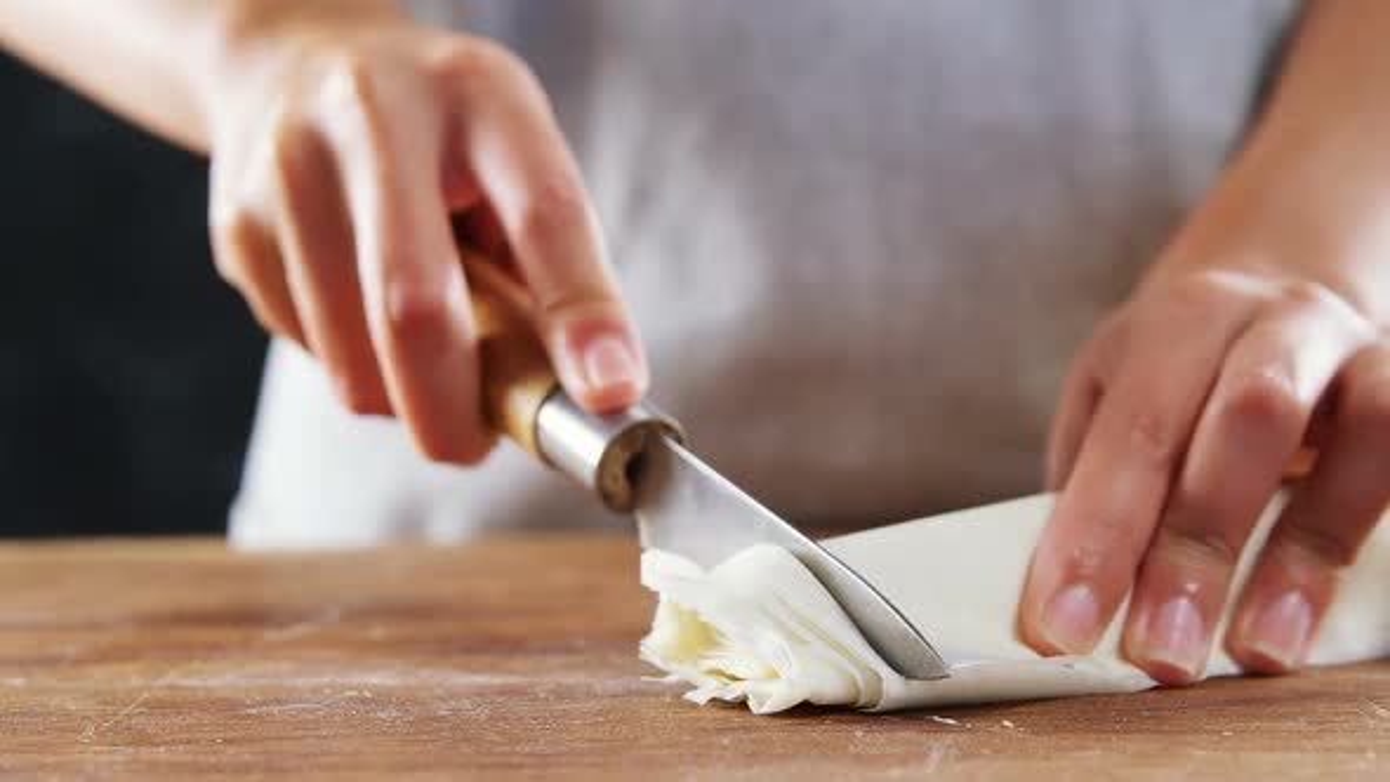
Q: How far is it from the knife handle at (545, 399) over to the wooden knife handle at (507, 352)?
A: 0.018 meters.
